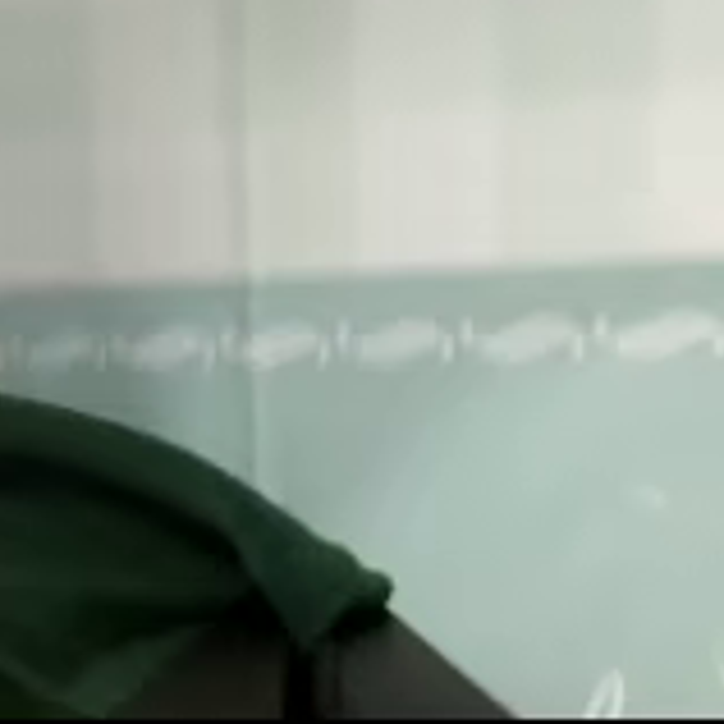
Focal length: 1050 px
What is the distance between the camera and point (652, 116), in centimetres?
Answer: The estimated depth of point (652, 116) from the camera is 27.9 cm.
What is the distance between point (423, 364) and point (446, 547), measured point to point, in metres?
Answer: The distance from point (423, 364) to point (446, 547) is 0.054 m.
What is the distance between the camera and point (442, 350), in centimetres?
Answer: The camera sees point (442, 350) at a depth of 29.8 cm.
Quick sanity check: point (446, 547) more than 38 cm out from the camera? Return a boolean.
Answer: False
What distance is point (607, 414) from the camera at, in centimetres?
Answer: The z-distance from the camera to point (607, 414) is 28.8 cm.
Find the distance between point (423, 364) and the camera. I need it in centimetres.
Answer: The distance between the lens and point (423, 364) is 30.0 cm.
